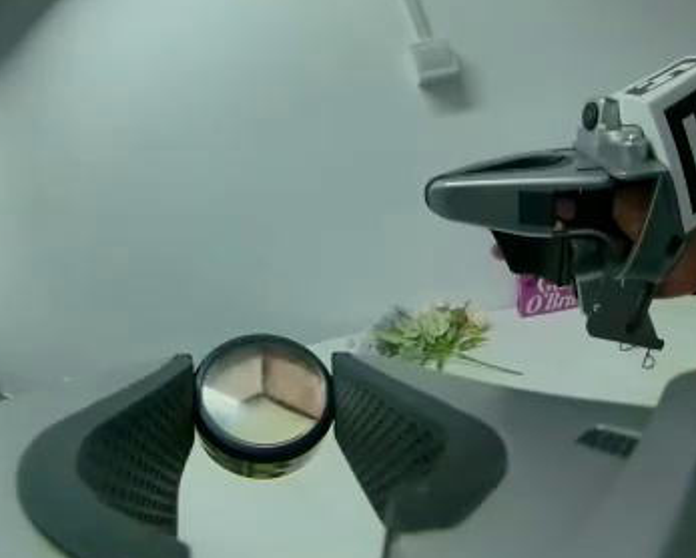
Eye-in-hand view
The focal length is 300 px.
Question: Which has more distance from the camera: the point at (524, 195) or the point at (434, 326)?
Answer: the point at (434, 326)

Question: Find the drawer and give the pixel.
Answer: no drawer in this image

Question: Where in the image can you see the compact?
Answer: (261, 406)

